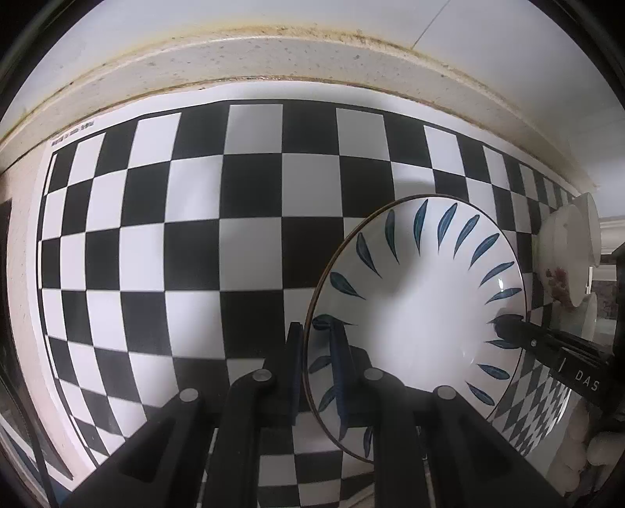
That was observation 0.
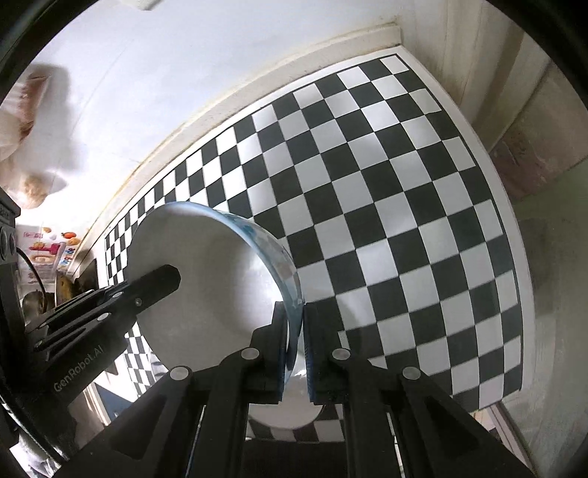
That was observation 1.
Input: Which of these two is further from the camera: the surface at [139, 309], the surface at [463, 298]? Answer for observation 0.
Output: surface at [463, 298]
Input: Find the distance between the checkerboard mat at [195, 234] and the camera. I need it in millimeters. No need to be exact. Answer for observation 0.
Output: 143
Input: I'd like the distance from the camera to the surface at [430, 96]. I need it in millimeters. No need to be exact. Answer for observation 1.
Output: 236
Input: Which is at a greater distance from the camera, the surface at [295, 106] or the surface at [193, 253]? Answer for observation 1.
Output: surface at [295, 106]
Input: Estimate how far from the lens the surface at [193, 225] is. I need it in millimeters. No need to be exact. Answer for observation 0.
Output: 143
